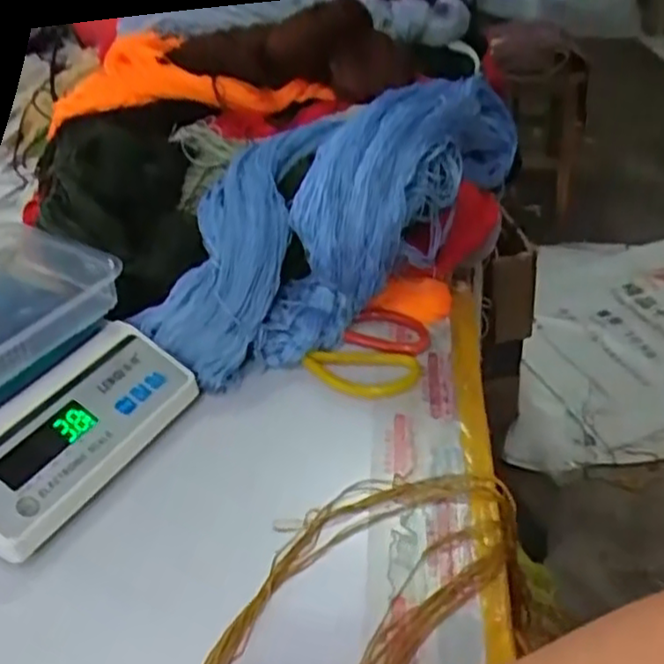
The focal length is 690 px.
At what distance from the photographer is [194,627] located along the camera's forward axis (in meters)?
0.506

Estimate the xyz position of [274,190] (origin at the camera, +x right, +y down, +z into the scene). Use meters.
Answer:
(-0.050, -0.122, 0.598)

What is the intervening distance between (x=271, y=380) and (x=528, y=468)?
2.563ft

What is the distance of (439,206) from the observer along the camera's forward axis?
22.92 inches

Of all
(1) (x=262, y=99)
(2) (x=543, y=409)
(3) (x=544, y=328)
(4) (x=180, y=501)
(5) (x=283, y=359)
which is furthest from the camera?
(3) (x=544, y=328)

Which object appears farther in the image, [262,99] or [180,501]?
[262,99]

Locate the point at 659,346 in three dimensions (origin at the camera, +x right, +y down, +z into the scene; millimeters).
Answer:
(684, 30, 1450)

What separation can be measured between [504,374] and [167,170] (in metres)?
0.778

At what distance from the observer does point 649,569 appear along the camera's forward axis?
1.051 m

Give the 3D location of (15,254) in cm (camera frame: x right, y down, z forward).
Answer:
(-29.2, -7.2, 64.1)

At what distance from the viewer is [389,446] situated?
1.713 ft

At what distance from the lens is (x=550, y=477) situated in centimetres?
122.8

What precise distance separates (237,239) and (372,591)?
30.2 cm

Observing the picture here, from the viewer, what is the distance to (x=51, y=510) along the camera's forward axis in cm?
47.2

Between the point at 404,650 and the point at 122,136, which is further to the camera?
the point at 122,136

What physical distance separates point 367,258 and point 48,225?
27.7 centimetres

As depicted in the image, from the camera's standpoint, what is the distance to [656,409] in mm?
1336

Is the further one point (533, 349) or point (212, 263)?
point (533, 349)

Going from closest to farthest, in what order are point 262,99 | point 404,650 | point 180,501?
point 404,650, point 180,501, point 262,99

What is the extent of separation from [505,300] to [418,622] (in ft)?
2.489

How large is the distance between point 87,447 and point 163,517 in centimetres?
7.9

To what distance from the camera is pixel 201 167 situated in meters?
0.663

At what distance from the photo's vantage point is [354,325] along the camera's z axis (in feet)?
2.061
